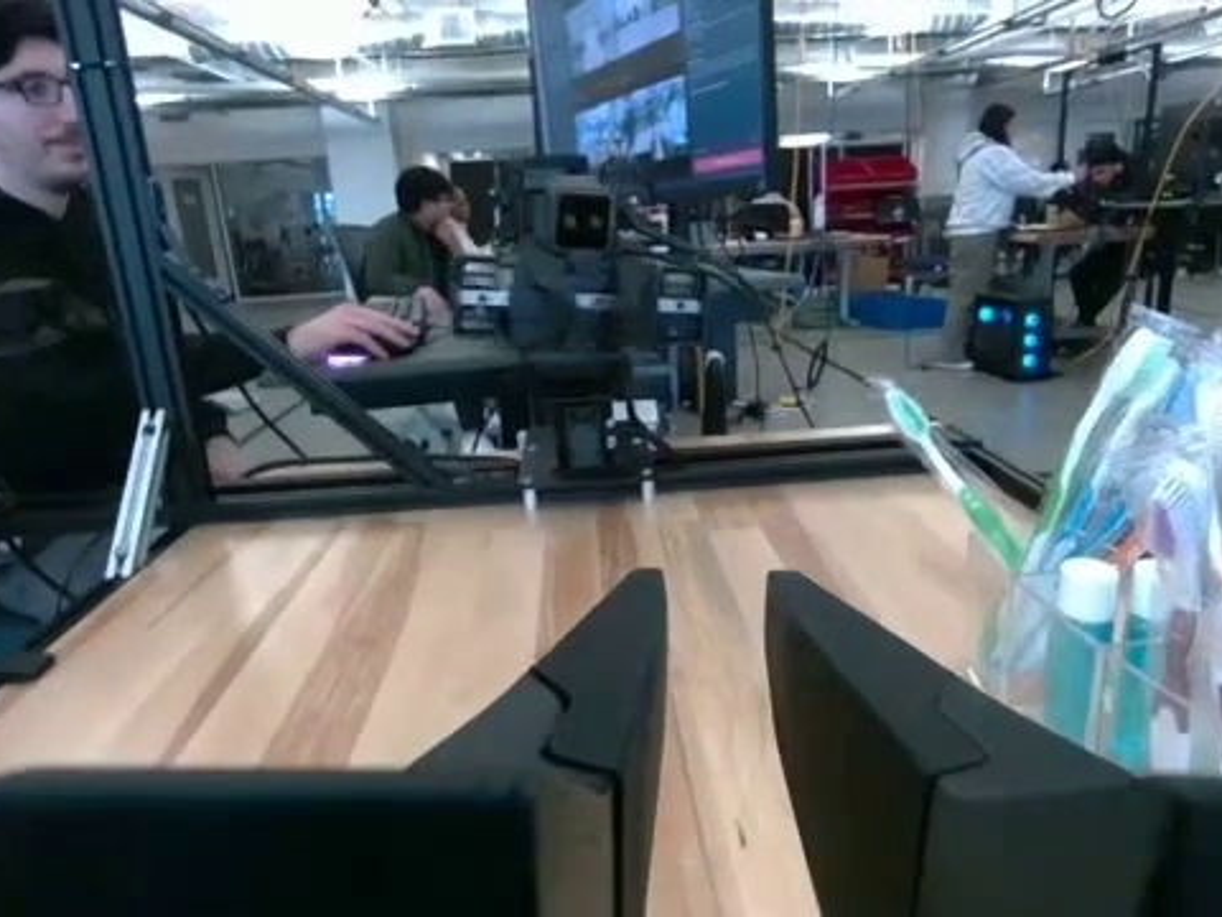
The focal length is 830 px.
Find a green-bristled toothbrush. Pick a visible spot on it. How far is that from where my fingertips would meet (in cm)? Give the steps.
Where the fingertips would meet: pixel (717, 601), depth ≈ 10.9 cm
Green-bristled toothbrush: pixel (910, 421), depth ≈ 45.1 cm
Ahead = object depth - fingertip depth = 45.1 - 10.9 = 34.2 cm
Right of the fingertips ≈ 13.9 cm
Down from the fingertips ≈ -4.0 cm
Straight-line distance = √(ahead² + right² + down²) = √(34.2² + 13.9² + (-4.0)²) = 37.1 cm
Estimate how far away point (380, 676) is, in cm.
48.4
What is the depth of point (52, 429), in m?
0.799
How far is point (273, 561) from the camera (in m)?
0.654
